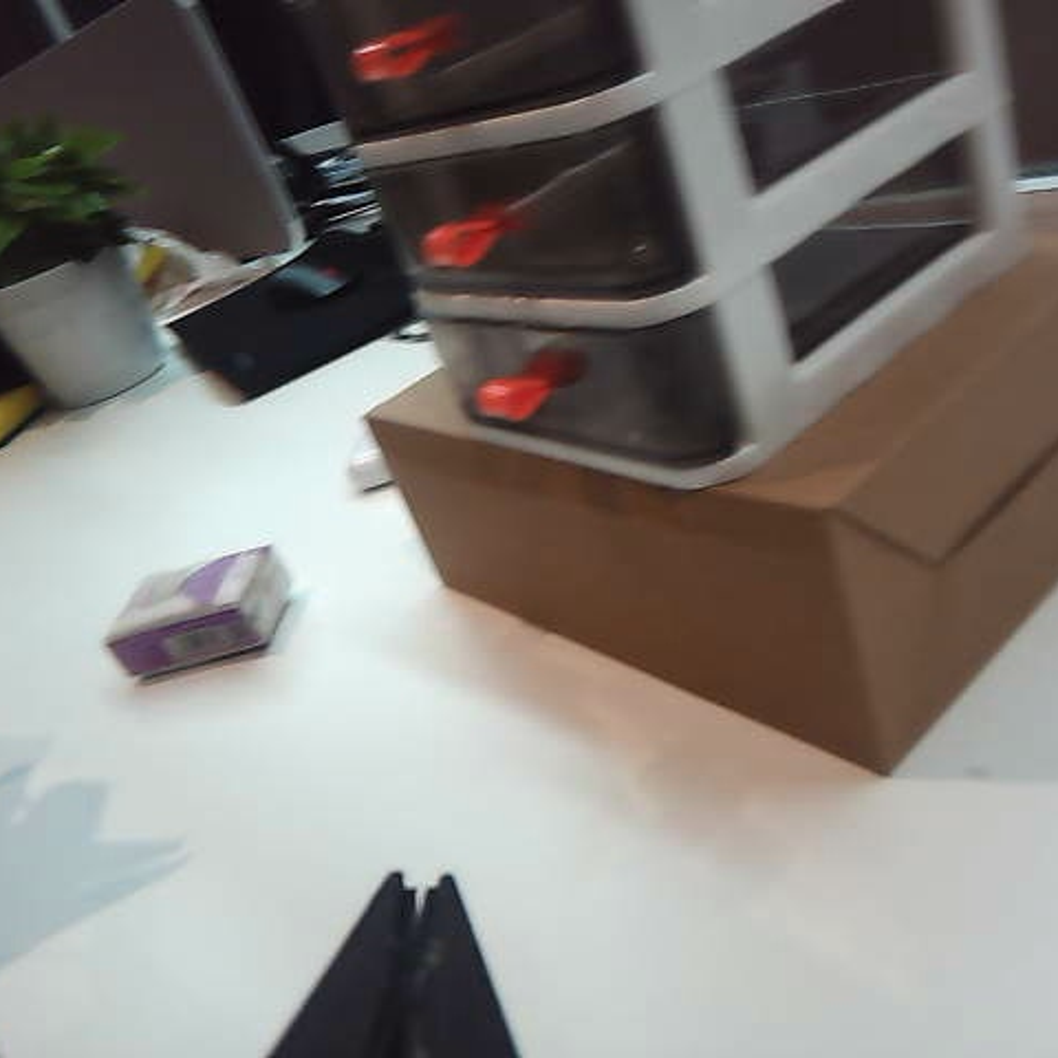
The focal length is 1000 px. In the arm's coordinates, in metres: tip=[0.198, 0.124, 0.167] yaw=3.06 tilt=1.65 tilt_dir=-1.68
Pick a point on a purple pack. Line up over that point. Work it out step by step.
Purple pack: pixel (201, 609)
Where the gripper would land: below the picture
Gap right in the picture ≈ -0.186 m
Gap up in the picture ≈ 0.326 m
Picture right, in the arm's axes = (cos(yaw), sin(yaw)) = (cos(3.06), sin(3.06)) = (-0.997, 0.082)
Picture up, in the arm's axes = (-sin(yaw), cos(yaw)) = (-0.082, -0.997)
Move = gap right · picture right + gap up · picture up = -0.186 · (-0.997, 0.082) + 0.326 · (-0.082, -0.997) = (0.159, -0.340) m
Target = tip + move = (0.198, 0.124) + (0.159, -0.340) = (0.357, -0.216) m
Length of the move = √(0.159² + (-0.340)²) = 0.375 m
Already lined up (within 0.02 m)? 0.375 ≥ 0.02, so no
